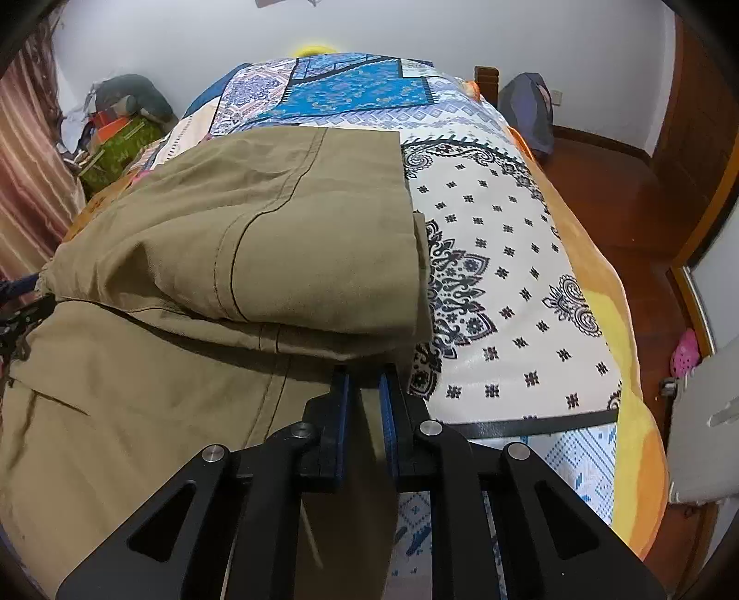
Q: How far do you reckon the spot at pixel [363, 124] is from the spot at pixel [276, 85] (centimeters)? No need to be exact. Just the number.
A: 39
Q: So how far away from us is the spot at pixel [161, 284] in this picture (centimeters)? No need to be exact. Just the number.
A: 11
Q: What's the as-the-crow-flies distance from the spot at pixel [560, 147] to the spot at pixel [251, 319] (centimeters)? No need to be exact. Just the number.
A: 174
Q: At what distance from the camera does the spot at pixel [251, 319] appear (centimeters)? No need to be exact. Just the number.
A: 11
Q: What distance is the spot at pixel [179, 111] from the camera at (centimeters)? No need to be exact. Just the number.
A: 112
